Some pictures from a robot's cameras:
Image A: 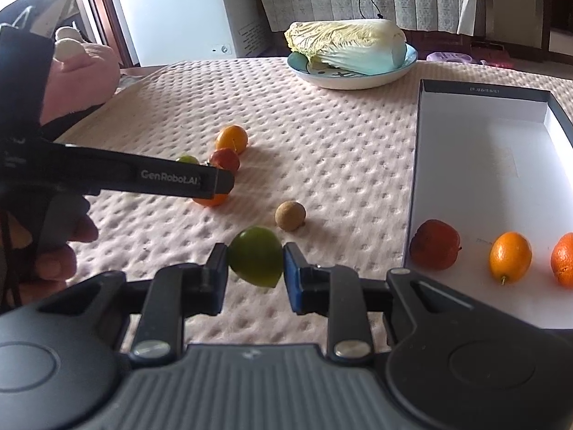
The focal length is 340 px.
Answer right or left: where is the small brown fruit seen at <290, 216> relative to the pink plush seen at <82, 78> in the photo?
Right.
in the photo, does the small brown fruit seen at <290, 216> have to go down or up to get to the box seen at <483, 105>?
Up.
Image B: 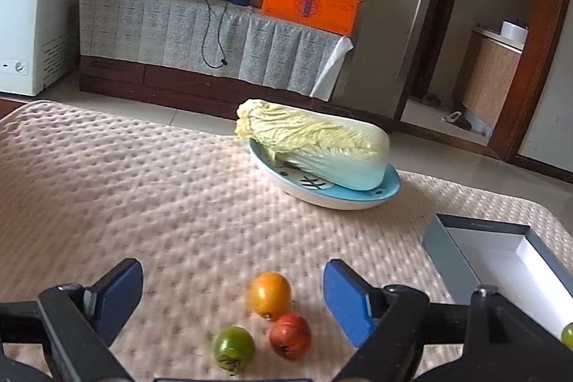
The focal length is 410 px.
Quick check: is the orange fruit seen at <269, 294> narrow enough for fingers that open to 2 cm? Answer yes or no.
No.
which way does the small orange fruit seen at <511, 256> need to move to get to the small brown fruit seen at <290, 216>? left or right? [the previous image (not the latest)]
Left.
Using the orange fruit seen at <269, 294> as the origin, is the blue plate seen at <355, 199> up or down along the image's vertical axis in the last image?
Up.
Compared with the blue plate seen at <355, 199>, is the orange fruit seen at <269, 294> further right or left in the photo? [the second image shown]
Left.
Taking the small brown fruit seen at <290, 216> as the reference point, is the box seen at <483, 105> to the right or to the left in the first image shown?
Right.
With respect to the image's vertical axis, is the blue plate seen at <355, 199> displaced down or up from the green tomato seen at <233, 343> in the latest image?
Up.
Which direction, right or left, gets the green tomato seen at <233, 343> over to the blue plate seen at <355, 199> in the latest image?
Right.
